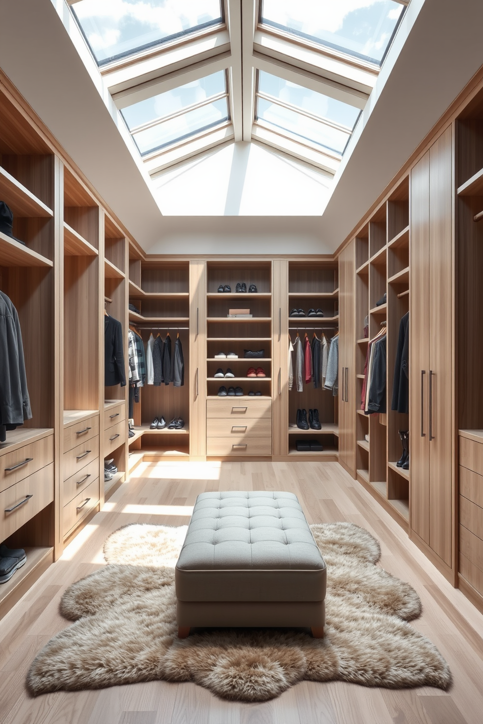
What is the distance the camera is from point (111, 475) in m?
4.05

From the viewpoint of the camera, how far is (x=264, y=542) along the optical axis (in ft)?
6.23

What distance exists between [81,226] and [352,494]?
3223mm

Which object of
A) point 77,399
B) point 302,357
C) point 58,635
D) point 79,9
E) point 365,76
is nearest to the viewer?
point 58,635

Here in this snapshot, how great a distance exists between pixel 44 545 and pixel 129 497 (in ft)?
4.06

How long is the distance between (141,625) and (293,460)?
11.5 feet

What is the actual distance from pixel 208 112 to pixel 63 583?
3.74m

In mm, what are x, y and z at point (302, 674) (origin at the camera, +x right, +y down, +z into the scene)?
(220, 1134, 1589)

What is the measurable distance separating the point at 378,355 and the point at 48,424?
2546 mm

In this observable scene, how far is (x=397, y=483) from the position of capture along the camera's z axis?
352cm

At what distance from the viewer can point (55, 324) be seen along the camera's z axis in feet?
8.50

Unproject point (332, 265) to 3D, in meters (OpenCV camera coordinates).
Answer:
(1.16, -1.23, 5.59)

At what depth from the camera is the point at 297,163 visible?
179 inches

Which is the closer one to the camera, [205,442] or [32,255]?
[32,255]

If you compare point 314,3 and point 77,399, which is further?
point 77,399

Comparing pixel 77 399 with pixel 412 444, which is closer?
pixel 412 444

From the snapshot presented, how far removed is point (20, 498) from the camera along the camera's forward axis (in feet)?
7.10

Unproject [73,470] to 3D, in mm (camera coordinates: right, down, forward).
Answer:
(-1126, 729, 2930)

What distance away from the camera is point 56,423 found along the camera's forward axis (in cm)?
260

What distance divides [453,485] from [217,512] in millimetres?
1232

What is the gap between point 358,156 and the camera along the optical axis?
3326 mm

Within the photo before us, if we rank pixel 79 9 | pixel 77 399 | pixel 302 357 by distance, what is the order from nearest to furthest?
pixel 79 9 → pixel 77 399 → pixel 302 357

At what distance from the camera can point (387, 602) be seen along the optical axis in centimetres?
204
